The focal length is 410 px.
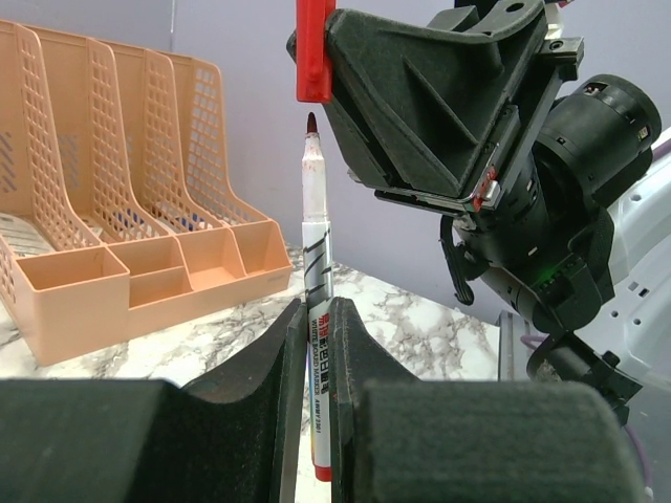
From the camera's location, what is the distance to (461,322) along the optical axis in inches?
26.54

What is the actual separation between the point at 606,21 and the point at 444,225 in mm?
500

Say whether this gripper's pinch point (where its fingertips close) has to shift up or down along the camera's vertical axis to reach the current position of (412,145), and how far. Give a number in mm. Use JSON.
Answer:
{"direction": "up", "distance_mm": 59}

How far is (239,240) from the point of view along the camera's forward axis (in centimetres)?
59.3

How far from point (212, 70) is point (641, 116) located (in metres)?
0.600

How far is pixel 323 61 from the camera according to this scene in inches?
4.84

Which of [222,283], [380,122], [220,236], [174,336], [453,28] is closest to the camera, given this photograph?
[380,122]

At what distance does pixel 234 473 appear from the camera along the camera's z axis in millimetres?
50

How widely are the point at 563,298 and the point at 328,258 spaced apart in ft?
0.623

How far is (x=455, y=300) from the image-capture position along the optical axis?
0.733m

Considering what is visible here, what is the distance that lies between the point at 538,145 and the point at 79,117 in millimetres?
624

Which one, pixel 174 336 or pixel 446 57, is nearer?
pixel 446 57

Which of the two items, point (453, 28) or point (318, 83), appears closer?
point (318, 83)

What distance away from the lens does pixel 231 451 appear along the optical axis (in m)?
0.049

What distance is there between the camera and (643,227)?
289 mm

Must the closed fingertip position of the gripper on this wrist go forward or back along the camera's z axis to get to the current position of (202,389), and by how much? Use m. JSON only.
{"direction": "back", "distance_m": 0.079}

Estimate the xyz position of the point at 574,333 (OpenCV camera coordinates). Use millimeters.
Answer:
(223, 73, 387)

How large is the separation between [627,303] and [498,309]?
36.4 centimetres

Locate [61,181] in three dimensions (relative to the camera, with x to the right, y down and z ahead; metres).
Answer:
(-0.340, -0.092, 0.496)

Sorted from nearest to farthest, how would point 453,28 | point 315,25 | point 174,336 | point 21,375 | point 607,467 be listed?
point 607,467 → point 315,25 → point 453,28 → point 21,375 → point 174,336

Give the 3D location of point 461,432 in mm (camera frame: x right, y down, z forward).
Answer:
(9, 14, 32)

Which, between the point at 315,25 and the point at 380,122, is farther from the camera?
the point at 380,122

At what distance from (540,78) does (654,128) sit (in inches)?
4.23

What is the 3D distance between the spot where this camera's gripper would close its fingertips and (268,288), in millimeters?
457

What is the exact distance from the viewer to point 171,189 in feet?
2.134

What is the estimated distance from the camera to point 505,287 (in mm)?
296

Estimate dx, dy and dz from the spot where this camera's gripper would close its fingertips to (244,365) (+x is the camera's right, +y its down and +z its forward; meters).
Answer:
(-0.013, 0.004, -0.063)
